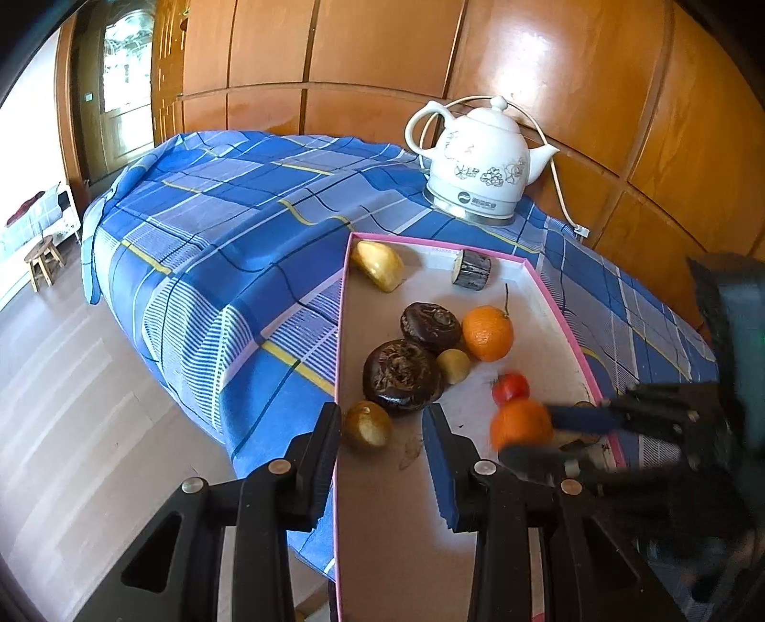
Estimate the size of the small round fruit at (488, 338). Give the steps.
True size ≈ 4.0 cm
Endpoints: (488, 305), (488, 361)
Size in pixels = 361 - 305 = 56 px
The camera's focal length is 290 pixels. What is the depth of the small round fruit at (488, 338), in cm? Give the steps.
Depth = focal length · true size / size in pixels = 290 · 4.0 / 56 = 20.7 cm
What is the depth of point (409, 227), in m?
0.349
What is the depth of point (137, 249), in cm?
25.9
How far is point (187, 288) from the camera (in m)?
0.212
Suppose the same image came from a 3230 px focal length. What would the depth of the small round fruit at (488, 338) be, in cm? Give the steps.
Depth = focal length · true size / size in pixels = 3230 · 4.0 / 56 = 230.7 cm
